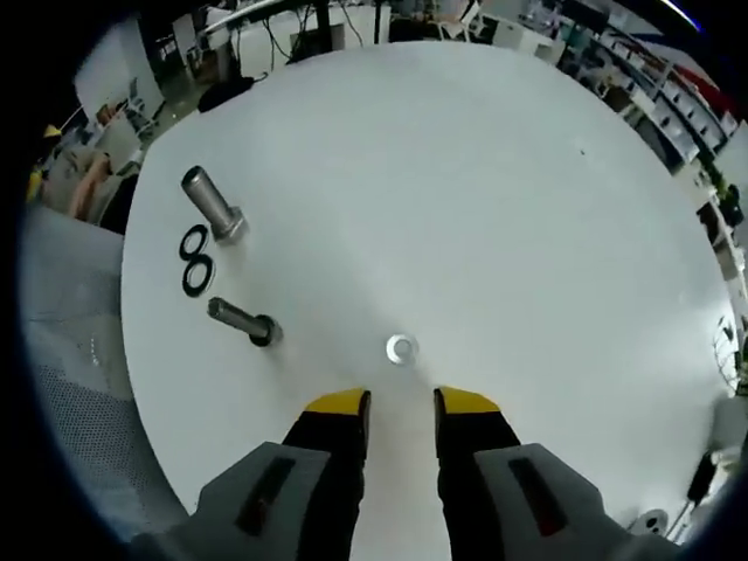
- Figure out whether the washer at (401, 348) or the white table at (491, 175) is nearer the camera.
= washer
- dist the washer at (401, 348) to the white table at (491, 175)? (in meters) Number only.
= 0.169
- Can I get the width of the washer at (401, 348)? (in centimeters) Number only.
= 1.8
